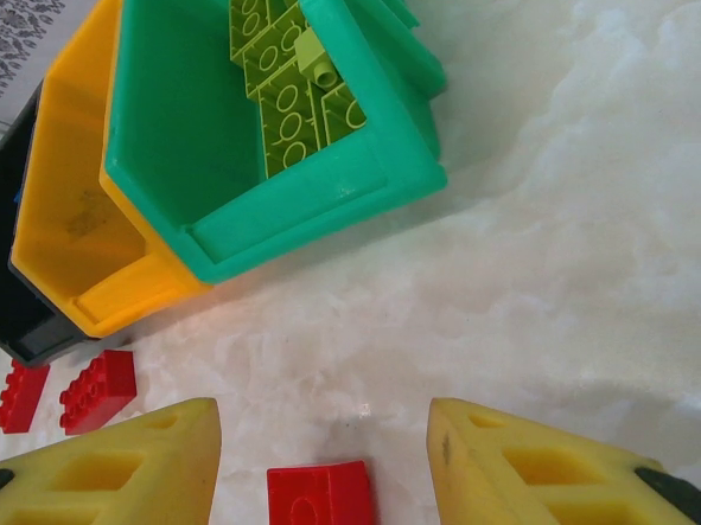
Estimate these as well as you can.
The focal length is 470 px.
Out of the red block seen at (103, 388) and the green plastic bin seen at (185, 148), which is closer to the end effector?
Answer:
It would be the green plastic bin.
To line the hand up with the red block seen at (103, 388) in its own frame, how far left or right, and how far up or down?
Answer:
The gripper should go 13.5 cm left and 13.2 cm down.
